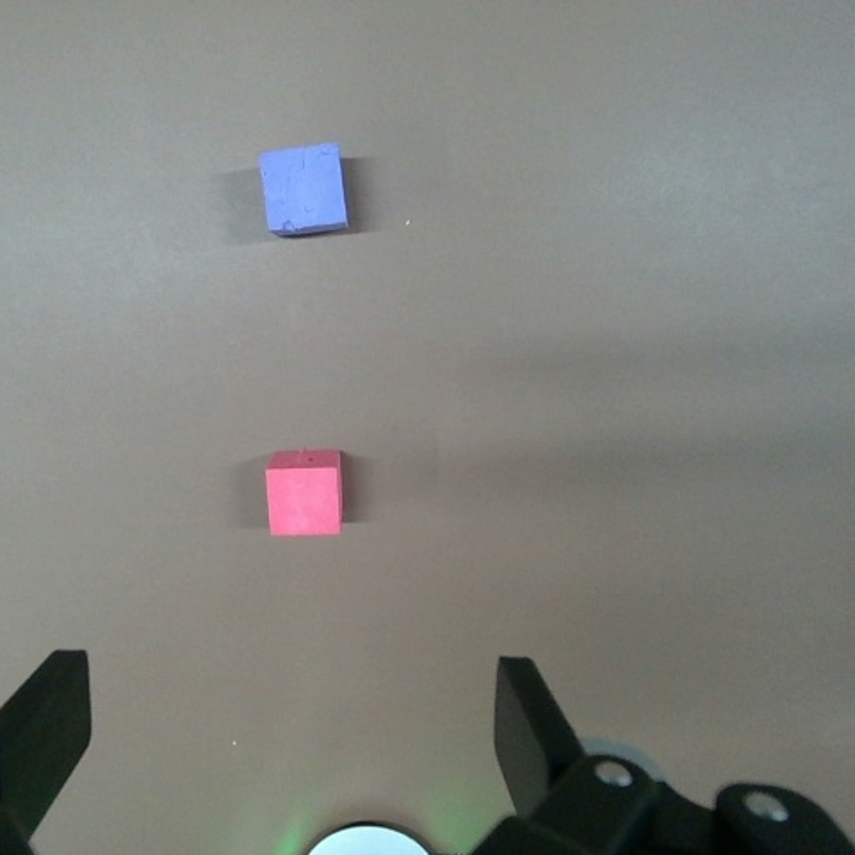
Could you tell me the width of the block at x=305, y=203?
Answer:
6.1 cm
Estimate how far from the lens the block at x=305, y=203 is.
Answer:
52.8 cm
